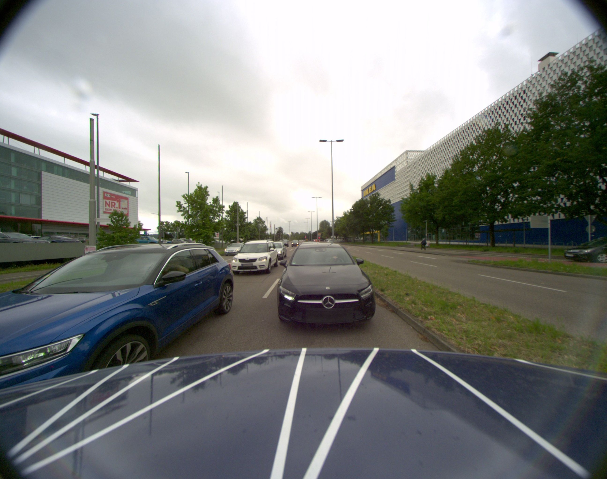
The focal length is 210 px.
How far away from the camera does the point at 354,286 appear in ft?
12.5

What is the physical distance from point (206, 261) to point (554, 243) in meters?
49.3

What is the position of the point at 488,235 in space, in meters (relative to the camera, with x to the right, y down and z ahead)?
(31.07, -1.13, 36.08)

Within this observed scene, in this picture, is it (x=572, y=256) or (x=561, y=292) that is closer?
(x=561, y=292)

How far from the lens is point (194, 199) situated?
30915 millimetres

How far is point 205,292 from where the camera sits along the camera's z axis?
12.3ft

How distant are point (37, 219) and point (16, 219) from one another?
339 centimetres

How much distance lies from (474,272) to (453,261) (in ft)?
20.8

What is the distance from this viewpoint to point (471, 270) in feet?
38.2

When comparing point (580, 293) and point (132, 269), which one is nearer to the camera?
point (132, 269)

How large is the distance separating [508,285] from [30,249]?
92.5 ft

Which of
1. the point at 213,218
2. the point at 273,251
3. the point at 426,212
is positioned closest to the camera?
the point at 273,251

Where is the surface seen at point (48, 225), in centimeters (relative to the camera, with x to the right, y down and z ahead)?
(-7351, -465, 6114)

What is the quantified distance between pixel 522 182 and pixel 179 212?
4011 centimetres

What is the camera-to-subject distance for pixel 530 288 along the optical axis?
280 inches

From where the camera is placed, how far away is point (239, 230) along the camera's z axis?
45.3 metres

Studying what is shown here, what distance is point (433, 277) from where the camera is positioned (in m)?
8.94

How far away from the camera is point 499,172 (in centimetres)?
2576

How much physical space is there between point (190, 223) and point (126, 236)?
14.6 metres

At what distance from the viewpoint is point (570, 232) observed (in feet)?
101

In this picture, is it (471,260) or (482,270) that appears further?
(471,260)

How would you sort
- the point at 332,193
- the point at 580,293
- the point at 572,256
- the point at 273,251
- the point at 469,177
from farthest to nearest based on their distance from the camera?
1. the point at 469,177
2. the point at 332,193
3. the point at 572,256
4. the point at 273,251
5. the point at 580,293

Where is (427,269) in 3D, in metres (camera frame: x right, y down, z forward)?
(6.61, 1.51, 11.50)
